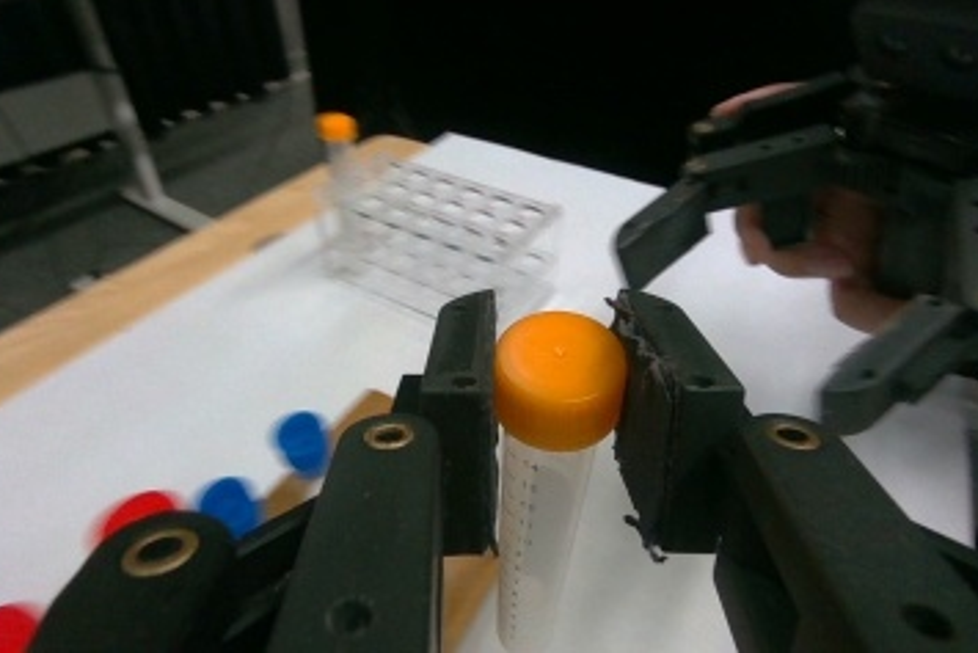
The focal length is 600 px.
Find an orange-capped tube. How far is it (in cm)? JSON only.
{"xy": [577, 376], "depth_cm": 8.8}
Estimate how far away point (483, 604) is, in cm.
26.5
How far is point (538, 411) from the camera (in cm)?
8.6
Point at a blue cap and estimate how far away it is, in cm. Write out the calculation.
Position in the image: (301, 436)
Edge pixels: (284, 456), (325, 435)
Span in pixels = √((325 - 284)² + (456 - 435)²) = 46 px
Real span ≈ 1.4 cm
Depth = focal length × real span / span in pixels = 600 × 1.4 / 46 = 18.3 cm
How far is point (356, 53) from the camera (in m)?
1.41
